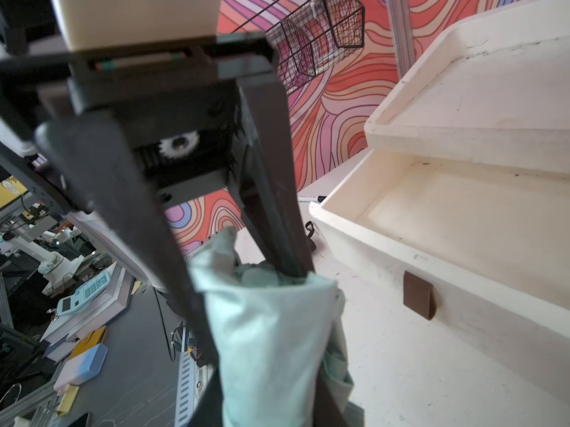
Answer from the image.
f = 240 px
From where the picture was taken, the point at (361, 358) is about 36.3 cm away.
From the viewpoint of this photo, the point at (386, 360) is 34.9 cm away.
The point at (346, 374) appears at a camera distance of 8.8 cm.
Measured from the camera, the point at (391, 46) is 71.8 cm away.
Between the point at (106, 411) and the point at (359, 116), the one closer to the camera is the point at (106, 411).
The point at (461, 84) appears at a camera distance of 29.3 cm.
